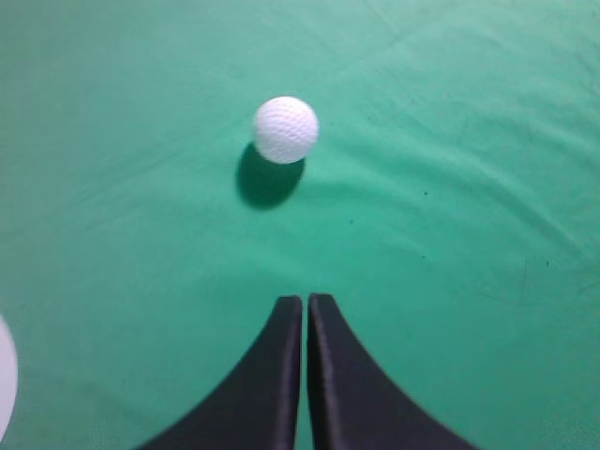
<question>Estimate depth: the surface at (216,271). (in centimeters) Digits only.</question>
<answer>25.4</answer>
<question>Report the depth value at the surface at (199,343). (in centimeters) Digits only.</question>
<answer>24.4</answer>
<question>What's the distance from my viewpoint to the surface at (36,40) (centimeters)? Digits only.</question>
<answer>28.1</answer>
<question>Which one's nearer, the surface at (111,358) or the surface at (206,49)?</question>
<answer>surface at (111,358)</answer>
